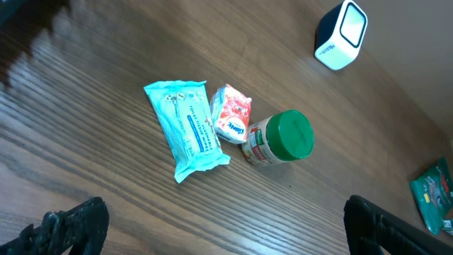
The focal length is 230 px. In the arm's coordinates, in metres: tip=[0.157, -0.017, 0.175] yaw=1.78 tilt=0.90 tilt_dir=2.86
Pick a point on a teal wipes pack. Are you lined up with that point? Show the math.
Teal wipes pack: pixel (178, 98)
Where the gripper would land, going straight down: (135, 203)
Gap right in the image ≈ 0.031 m
Gap up in the image ≈ 0.124 m
Image right, in the arm's axes = (cos(yaw), sin(yaw)) = (cos(1.78), sin(1.78)) = (-0.208, 0.978)
Image up, in the arm's axes = (-sin(yaw), cos(yaw)) = (-0.978, -0.208)
Move = gap right × image right + gap up × image up = 0.031 × (-0.208, 0.978) + 0.124 × (-0.978, -0.208) = (-0.128, 0.005) m
New position = tip + move = (0.157, -0.017) + (-0.128, 0.005) = (0.029, -0.012) m
Length of the move = √((-0.128)² + 0.005²) = 0.128 m
Lined up (within 0.02 m)? 0.128 ≥ 0.02, so no
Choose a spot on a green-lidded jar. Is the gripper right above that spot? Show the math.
Green-lidded jar: pixel (279, 144)
Where the gripper would land, going straight down: (135, 203)
Gap right in the image ≈ 0.148 m
Gap up in the image ≈ 0.072 m
Image right, in the arm's axes = (cos(yaw), sin(yaw)) = (cos(1.78), sin(1.78)) = (-0.208, 0.978)
Image up, in the arm's axes = (-sin(yaw), cos(yaw)) = (-0.978, -0.208)
Move = gap right × image right + gap up × image up = 0.148 × (-0.208, 0.978) + 0.072 × (-0.978, -0.208) = (-0.101, 0.130) m
New position = tip + move = (0.157, -0.017) + (-0.101, 0.130) = (0.056, 0.113) m
Length of the move = √((-0.101)² + 0.130²) = 0.165 m
Lined up (within 0.02 m)? 0.165 ≥ 0.02, so no
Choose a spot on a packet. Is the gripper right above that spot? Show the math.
Packet: pixel (230, 103)
Where the gripper would land, going straight down: (135, 203)
Gap right in the image ≈ 0.104 m
Gap up in the image ≈ 0.132 m
Image right, in the arm's axes = (cos(yaw), sin(yaw)) = (cos(1.78), sin(1.78)) = (-0.208, 0.978)
Image up, in the arm's axes = (-sin(yaw), cos(yaw)) = (-0.978, -0.208)
Move = gap right × image right + gap up × image up = 0.104 × (-0.208, 0.978) + 0.132 × (-0.978, -0.208) = (-0.151, 0.074) m
New position = tip + move = (0.157, -0.017) + (-0.151, 0.074) = (0.006, 0.057) m
Length of the move = √((-0.151)² + 0.074²) = 0.168 m
Lined up (within 0.02 m)? 0.168 ≥ 0.02, so no
